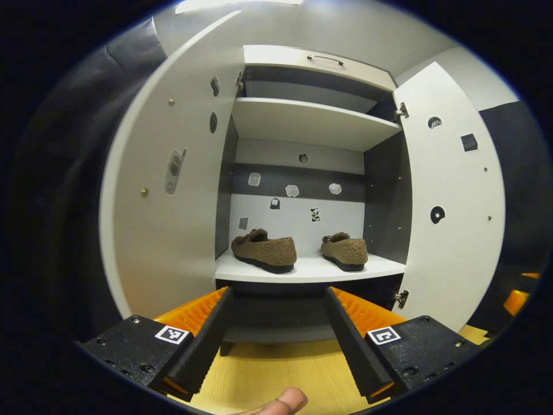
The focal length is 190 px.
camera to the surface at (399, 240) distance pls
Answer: Around 0.408 m.
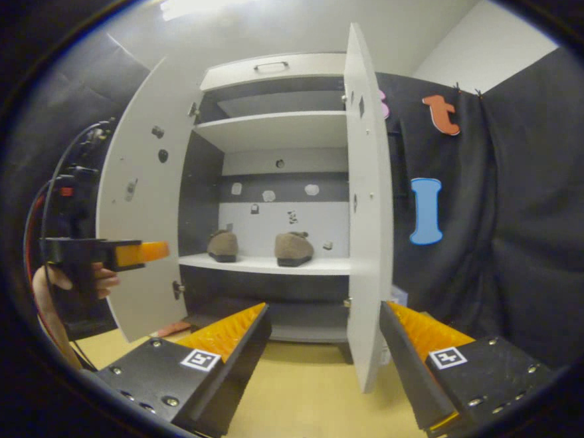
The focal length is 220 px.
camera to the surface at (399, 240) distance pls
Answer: Around 0.802 m.
